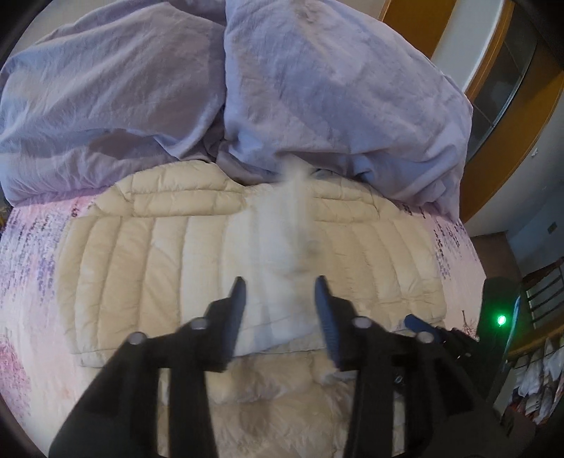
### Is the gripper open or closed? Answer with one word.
Open

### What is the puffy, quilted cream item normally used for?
It is normally worn to keep a person warm.

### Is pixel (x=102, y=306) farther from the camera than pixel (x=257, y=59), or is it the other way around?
Pixel (x=257, y=59), it's more distant.

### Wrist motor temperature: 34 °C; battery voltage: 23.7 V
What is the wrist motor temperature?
The wrist motor temperature is 34 °C.

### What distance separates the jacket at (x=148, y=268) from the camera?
That's 22 cm.

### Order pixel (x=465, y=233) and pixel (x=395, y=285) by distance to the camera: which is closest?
It looks like pixel (x=395, y=285) is nearer.

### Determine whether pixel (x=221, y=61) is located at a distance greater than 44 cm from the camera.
no

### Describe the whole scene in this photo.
A black robot gripper reaches over a cream quilted garment laid out on a pink and white patterned surface. A large bunched-up piece of pale lavender-grey fabric lies behind the garment. Wood-toned panels and part of a room can be seen at the right, along with a small glowing green light on a black device.

